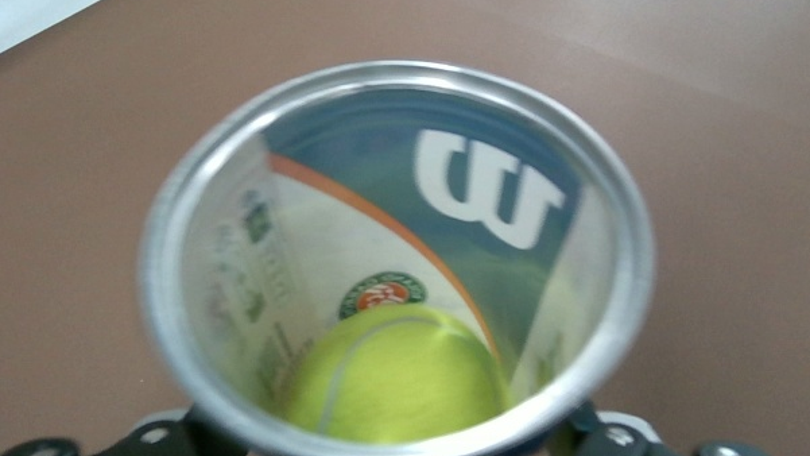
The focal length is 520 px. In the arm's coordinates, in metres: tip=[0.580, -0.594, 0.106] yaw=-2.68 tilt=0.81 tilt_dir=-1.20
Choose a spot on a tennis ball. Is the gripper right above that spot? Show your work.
Tennis ball: at (399, 373)
Going straight down, the gripper lands at: (402, 389)
Error right in the image ≈ -0.001 m
Error up in the image ≈ 0.006 m
Image right, in the arm's axes = (cos(yaw), sin(yaw)) = (cos(-2.68), sin(-2.68)) = (-0.895, -0.445)
Image up, in the arm's axes = (-sin(yaw), cos(yaw)) = (0.445, -0.895)
Move = error right * image right + error up * image up = -0.001 * (-0.895, -0.445) + 0.006 * (0.445, -0.895) = (0.004, -0.005) m
Target = tip + move = (0.580, -0.594) + (0.004, -0.005) = (0.584, -0.599) m
Distance to move = sqrt(0.004^2 + (-0.005)^2) = 0.006 m
Lined up (within 0.02 m)? 0.006 < 0.02, so yes
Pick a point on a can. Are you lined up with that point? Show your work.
Can: at (369, 184)
Going straight down, the gripper lands at: (402, 389)
Error right in the image ≈ -0.013 m
Error up in the image ≈ 0.048 m
Image right, in the arm's axes = (cos(yaw), sin(yaw)) = (cos(-2.68), sin(-2.68)) = (-0.895, -0.445)
Image up, in the arm's axes = (-sin(yaw), cos(yaw)) = (0.445, -0.895)
Move = error right * image right + error up * image up = -0.013 * (-0.895, -0.445) + 0.048 * (0.445, -0.895) = (0.033, -0.037) m
Target = tip + move = (0.580, -0.594) + (0.033, -0.037) = (0.613, -0.631) m
Distance to move = sqrt(0.033^2 + (-0.037)^2) = 0.050 m
Lined up (within 0.02 m)? 0.050 >= 0.02, so no
